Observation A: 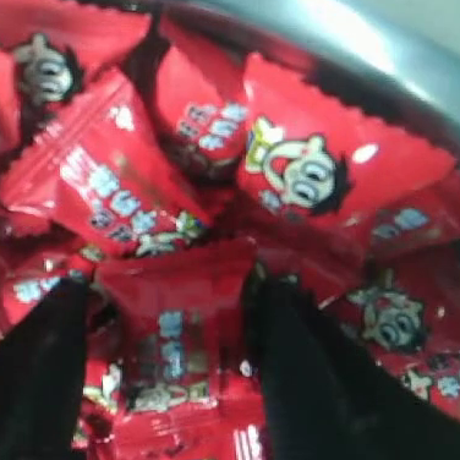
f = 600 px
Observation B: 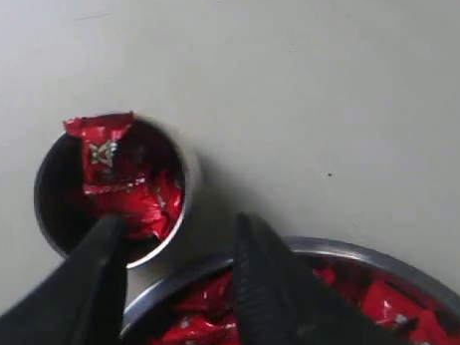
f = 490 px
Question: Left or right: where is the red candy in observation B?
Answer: Right.

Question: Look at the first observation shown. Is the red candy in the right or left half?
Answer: Left.

